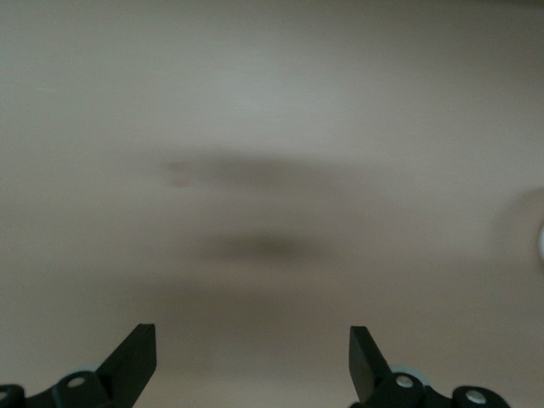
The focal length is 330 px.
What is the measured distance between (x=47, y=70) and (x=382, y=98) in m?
0.365

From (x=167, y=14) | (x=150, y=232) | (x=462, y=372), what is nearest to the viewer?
(x=167, y=14)

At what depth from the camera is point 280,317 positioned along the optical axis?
16.54 inches

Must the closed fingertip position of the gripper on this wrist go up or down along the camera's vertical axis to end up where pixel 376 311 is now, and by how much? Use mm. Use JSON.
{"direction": "down", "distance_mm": 71}

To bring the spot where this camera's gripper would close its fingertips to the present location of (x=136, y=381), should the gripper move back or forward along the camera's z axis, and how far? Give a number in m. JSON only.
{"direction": "back", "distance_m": 0.035}

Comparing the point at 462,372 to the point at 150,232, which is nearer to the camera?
the point at 150,232

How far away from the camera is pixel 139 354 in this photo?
0.437 ft

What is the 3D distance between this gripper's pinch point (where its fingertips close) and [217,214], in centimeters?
24.1

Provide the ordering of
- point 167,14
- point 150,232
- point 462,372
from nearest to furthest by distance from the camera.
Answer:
point 167,14, point 150,232, point 462,372

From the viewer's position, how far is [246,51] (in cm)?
35.2

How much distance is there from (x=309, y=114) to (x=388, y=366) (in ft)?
0.978

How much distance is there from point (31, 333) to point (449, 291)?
0.539 m

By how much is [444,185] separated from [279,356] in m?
0.297

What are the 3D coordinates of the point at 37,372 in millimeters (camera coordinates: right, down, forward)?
(-311, 217, 429)

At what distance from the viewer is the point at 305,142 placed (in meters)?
0.373

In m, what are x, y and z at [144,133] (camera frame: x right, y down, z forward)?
(-0.144, -0.083, 0.365)

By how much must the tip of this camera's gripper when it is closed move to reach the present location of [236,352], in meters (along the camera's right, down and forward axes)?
(-0.039, 0.126, 0.262)

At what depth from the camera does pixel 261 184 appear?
0.384 m

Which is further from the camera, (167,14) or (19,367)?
(19,367)

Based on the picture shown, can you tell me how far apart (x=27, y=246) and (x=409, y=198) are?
461mm

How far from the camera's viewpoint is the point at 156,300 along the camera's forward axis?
16.22 inches

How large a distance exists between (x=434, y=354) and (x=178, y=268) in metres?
0.359

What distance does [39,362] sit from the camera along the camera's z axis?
426 mm

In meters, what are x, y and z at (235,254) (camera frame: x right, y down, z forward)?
(-0.049, 0.057, 0.404)

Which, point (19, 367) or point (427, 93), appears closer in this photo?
point (427, 93)

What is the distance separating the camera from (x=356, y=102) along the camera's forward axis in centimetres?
36.6

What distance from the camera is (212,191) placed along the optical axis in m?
0.384
